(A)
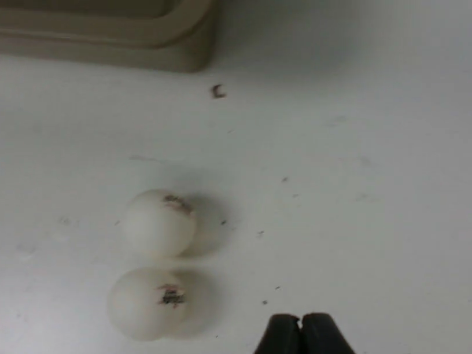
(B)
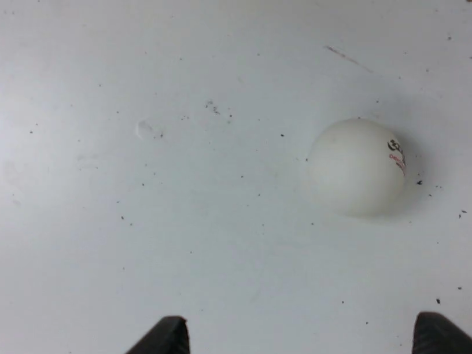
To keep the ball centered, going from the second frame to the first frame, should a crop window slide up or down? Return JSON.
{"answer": "down"}

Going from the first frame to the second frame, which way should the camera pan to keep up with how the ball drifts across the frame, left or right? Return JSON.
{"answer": "right"}

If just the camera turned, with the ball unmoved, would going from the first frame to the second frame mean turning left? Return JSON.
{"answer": "yes"}

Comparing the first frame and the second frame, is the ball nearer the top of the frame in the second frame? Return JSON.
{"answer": "yes"}

